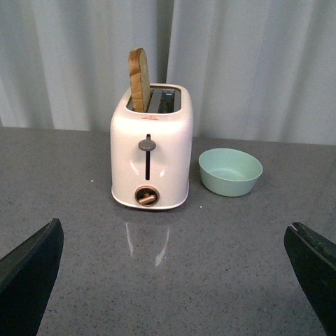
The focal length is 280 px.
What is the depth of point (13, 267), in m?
0.073
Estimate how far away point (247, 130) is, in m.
0.716
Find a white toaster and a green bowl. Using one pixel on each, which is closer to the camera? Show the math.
White toaster: pixel (151, 150), depth ≈ 37.8 cm
Green bowl: pixel (230, 171), depth ≈ 58.3 cm
Comparison: 37.8 < 58.3
Answer: white toaster
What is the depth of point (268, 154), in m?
0.671
